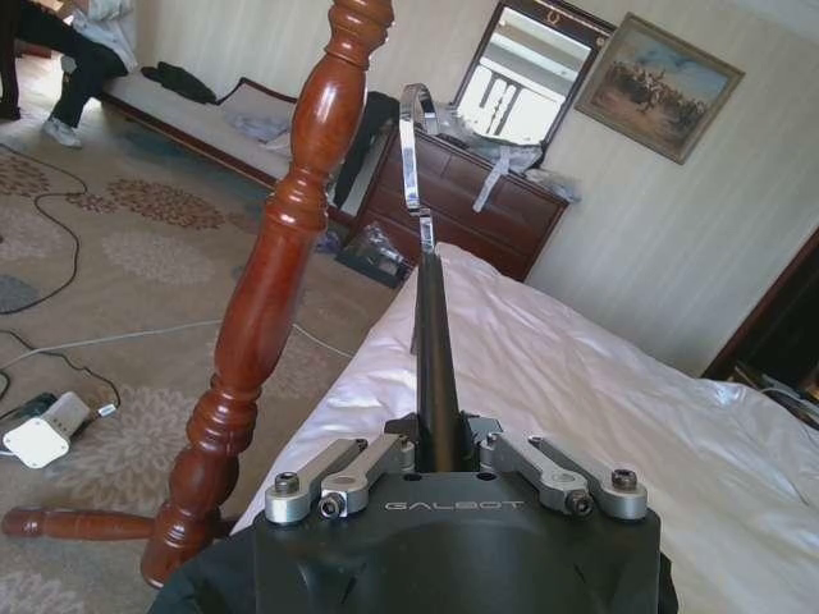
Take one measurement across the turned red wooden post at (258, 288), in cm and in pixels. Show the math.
True span ~ 8.0 cm
Opposite edges: (239, 282), (295, 301)
Apparent span = sqrt((295 - 239)**2 + (301 - 282)**2) = 59 px
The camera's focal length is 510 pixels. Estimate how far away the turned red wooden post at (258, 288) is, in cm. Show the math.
Distance = focal length * true span / apparent span = 510 * 8.0 / 59 = 69.2 cm
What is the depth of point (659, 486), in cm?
88.8
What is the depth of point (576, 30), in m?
3.14
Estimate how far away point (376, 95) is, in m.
2.83
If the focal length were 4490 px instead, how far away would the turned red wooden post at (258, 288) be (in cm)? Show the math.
Distance = focal length * true span / apparent span = 4490 * 8.0 / 59 = 608.8 cm
